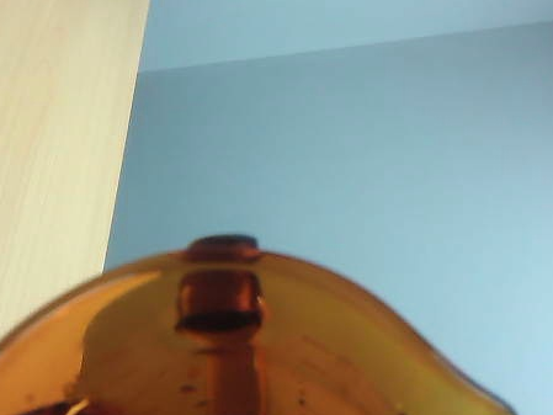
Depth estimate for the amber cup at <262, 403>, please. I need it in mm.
90 mm.

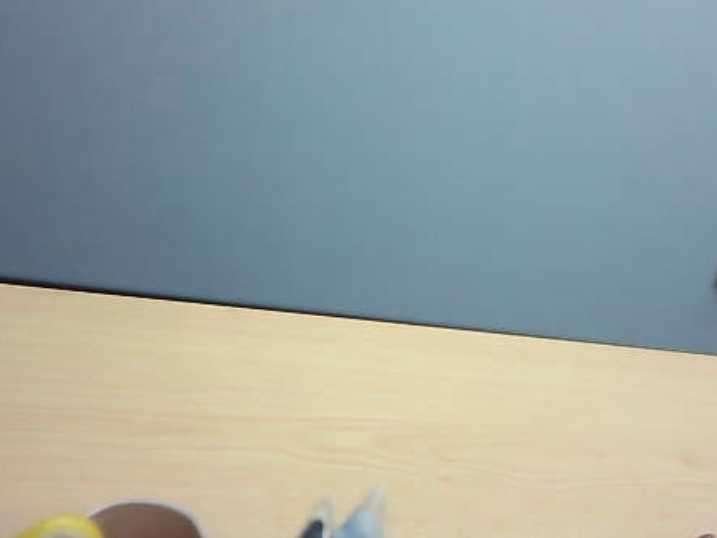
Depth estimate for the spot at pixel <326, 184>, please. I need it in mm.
1880 mm.

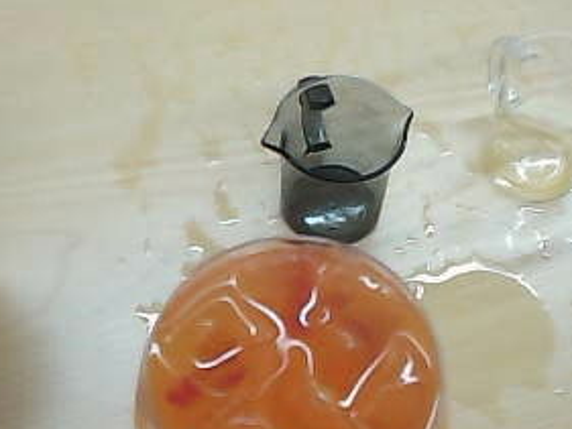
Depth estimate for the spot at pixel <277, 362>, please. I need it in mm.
198 mm.

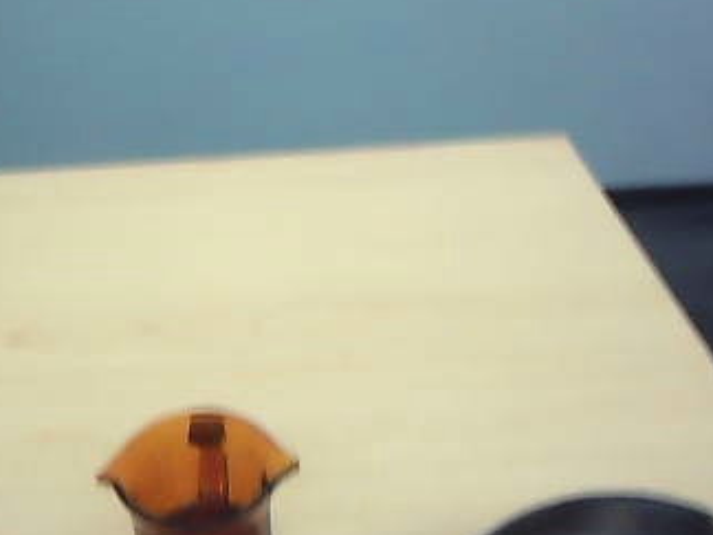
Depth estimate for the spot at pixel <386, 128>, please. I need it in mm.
1865 mm.

